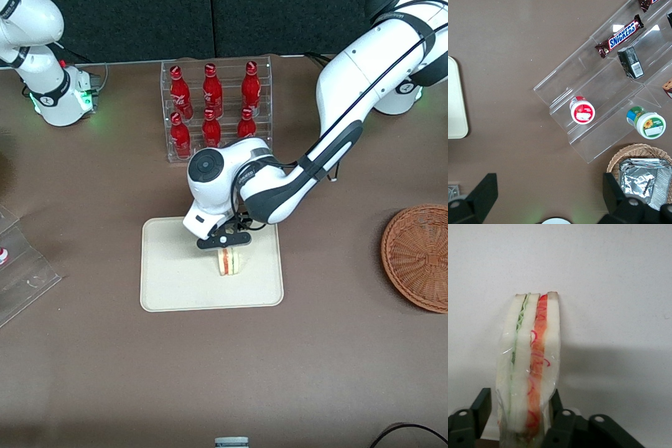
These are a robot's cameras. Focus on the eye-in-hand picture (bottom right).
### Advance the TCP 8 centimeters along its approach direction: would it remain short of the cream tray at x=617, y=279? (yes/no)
No

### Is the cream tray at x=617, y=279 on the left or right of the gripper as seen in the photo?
Right

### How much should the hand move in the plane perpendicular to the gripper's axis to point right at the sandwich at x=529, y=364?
Right: 0.8 centimeters / up: 3.7 centimeters

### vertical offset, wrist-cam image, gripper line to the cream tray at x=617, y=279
Up: 10.9 centimeters

